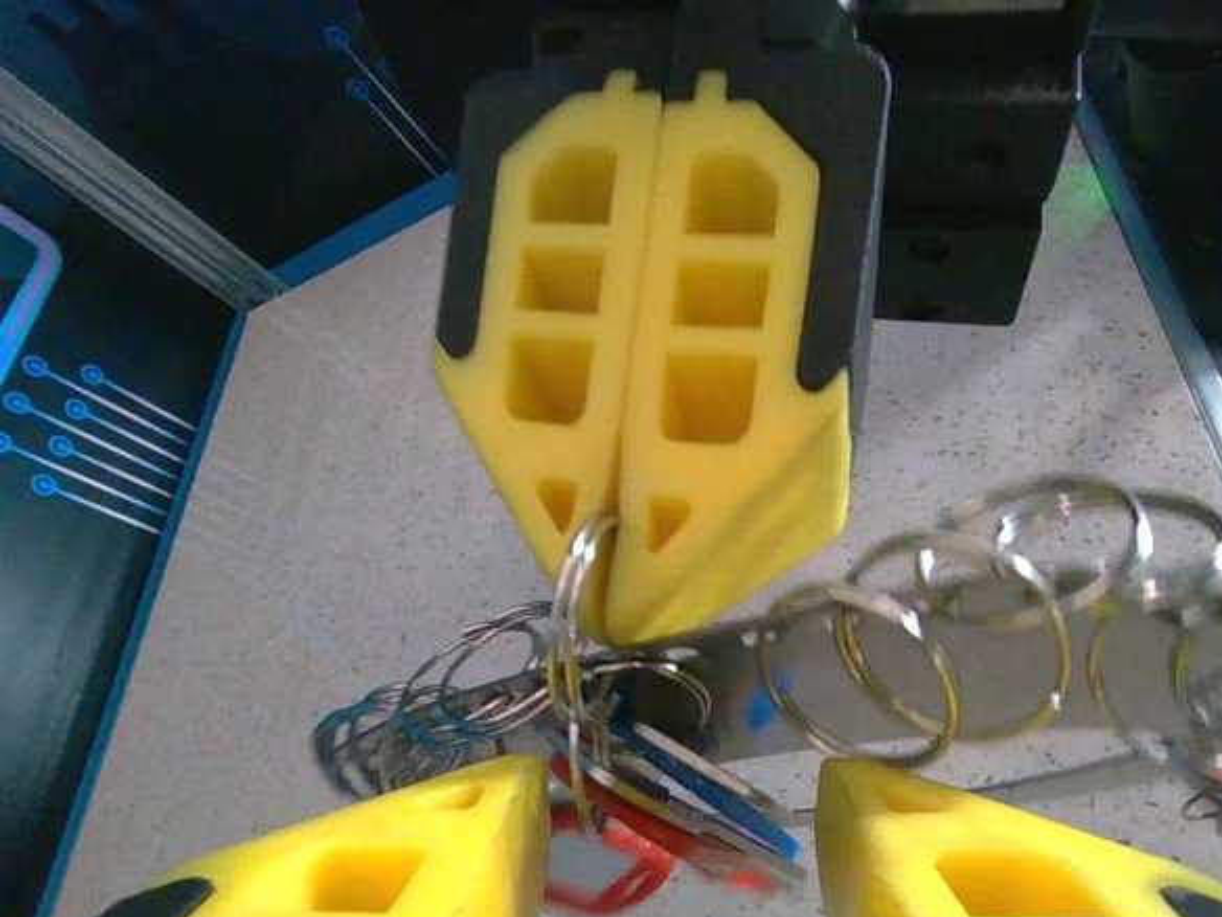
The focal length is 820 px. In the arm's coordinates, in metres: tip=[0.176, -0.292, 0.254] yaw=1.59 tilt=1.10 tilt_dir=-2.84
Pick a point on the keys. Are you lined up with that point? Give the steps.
Keys: pixel (681, 792)
Going straight down, the gripper lands at: (728, 819)
Error right in the image ≈ -0.005 m
Error up in the image ≈ 0.004 m
Image right, in the arm's axes = (cos(yaw), sin(yaw)) = (cos(1.59), sin(1.59)) = (-0.019, 1.000)
Image up, in the arm's axes = (-sin(yaw), cos(yaw)) = (-1.000, -0.019)
Move = error right × image right + error up × image up = -0.005 × (-0.019, 1.000) + 0.004 × (-1.000, -0.019) = (-0.004, -0.005) m
New position = tip + move = (0.176, -0.292) + (-0.004, -0.005) = (0.172, -0.297) m
Distance to move = √((-0.004)² + (-0.005)²) = 0.006 m
Lined up (within 0.02 m)? 0.006 < 0.02, so yes
